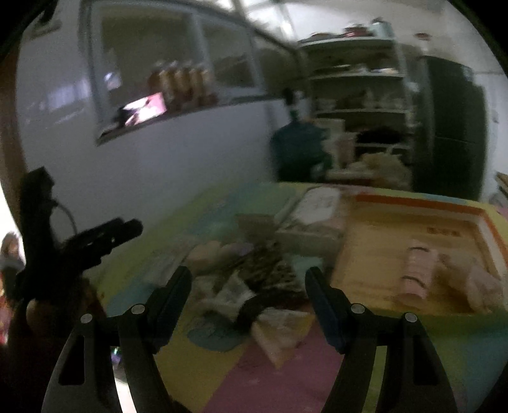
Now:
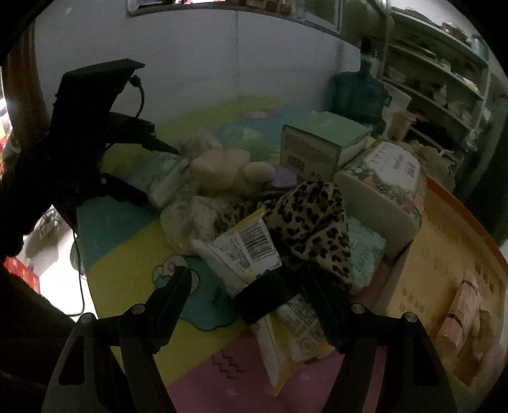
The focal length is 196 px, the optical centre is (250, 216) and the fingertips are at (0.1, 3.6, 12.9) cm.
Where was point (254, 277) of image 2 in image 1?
[240, 306]
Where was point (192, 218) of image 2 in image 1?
[199, 290]
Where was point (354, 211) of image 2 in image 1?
[295, 250]
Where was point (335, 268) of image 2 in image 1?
[288, 286]
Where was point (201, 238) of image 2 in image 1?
[207, 298]
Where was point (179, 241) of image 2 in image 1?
[194, 304]
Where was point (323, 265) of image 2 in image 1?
[279, 287]
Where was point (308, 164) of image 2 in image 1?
[259, 233]
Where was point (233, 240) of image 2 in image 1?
[225, 292]
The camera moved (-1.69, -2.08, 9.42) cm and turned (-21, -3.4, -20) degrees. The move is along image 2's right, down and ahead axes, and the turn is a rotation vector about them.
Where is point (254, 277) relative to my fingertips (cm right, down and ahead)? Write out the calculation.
In image 1: (240, 306)
Lens distortion: too large to triangulate
Depth ≈ 10.4 cm
Right of the camera = (x − centre x) × depth ÷ focal length = (254 − 250) × 10.4 ÷ 196 = 0.2 cm
Down from the camera = (y − centre y) × depth ÷ focal length = (277 − 216) × 10.4 ÷ 196 = 3.2 cm
From the fingertips = (right, down, depth) − fingertips = (0.2, 3.2, 10.4) − (0.1, 3.6, 12.9) = (0.1, -0.4, -2.5) cm
Between the fingers? yes
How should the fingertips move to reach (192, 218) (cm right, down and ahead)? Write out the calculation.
In image 1: (199, 290)
Lens distortion: too large to triangulate
Depth ≈ 15.0 cm
Right of the camera = (x − centre x) × depth ÷ focal length = (192 − 250) × 15.0 ÷ 196 = -4.4 cm
Down from the camera = (y − centre y) × depth ÷ focal length = (218 − 216) × 15.0 ÷ 196 = 0.2 cm
From the fingertips = (right, down, depth) − fingertips = (-4.4, 0.2, 15.0) − (0.1, 3.6, 12.9) = (-4.5, -3.4, 2.1) cm
Between the fingers? no
